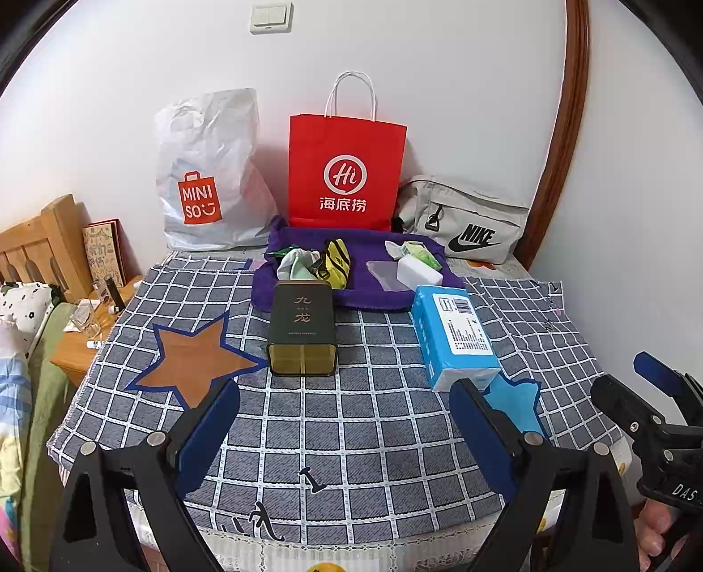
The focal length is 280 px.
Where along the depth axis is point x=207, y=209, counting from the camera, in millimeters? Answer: about 444 mm
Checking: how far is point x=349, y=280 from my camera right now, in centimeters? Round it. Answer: about 49 cm
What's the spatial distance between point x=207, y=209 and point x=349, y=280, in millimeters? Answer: about 296 mm
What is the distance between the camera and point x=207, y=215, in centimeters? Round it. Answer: about 45 cm
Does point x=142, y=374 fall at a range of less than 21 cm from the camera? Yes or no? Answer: no
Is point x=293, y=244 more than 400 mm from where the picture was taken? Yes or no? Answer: yes
